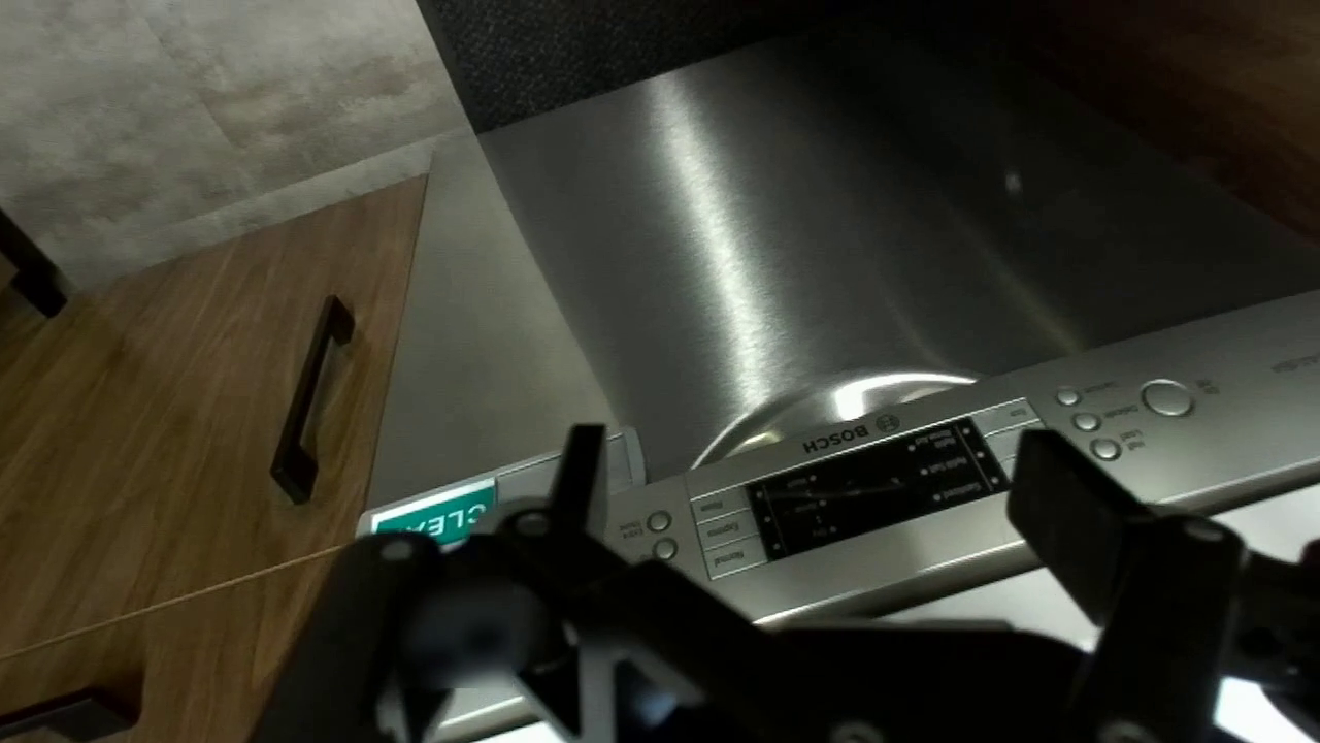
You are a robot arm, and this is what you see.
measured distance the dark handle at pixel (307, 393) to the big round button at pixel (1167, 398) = 55.7 centimeters.
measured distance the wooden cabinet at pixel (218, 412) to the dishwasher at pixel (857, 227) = 54.8 centimeters.
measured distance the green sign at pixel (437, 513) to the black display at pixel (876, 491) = 25.1 centimeters.
